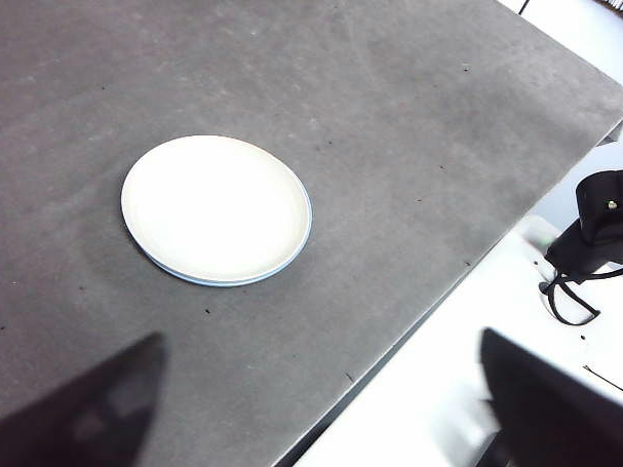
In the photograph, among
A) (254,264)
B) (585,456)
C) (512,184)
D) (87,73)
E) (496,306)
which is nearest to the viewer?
(585,456)

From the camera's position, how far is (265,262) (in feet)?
1.682

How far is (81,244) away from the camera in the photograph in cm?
49.7

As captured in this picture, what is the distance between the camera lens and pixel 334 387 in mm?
460

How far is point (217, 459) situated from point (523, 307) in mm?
380

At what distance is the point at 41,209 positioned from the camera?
0.511 m

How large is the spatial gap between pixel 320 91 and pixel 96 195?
356 mm

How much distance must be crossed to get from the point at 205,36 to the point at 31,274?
0.449 m

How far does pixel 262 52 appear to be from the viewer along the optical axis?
736mm

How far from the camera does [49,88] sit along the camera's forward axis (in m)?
0.610

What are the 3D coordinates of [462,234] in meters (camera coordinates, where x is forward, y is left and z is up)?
(0.605, -0.197, -0.001)

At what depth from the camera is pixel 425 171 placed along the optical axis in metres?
0.658

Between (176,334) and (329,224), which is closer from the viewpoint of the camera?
(176,334)

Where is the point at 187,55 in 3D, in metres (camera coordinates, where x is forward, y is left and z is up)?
(0.698, 0.184, 0.264)

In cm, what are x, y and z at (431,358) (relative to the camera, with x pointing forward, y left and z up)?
(49.5, -12.8, -13.3)

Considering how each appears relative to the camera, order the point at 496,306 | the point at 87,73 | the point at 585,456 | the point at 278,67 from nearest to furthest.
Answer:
the point at 585,456 < the point at 496,306 < the point at 87,73 < the point at 278,67

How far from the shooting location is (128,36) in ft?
2.285

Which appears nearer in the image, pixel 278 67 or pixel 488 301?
pixel 488 301

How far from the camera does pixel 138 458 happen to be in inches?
15.63

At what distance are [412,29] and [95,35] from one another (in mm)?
536

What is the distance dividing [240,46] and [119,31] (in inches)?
6.94

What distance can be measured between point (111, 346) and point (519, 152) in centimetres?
63.0

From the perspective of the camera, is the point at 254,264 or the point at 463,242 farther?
the point at 463,242
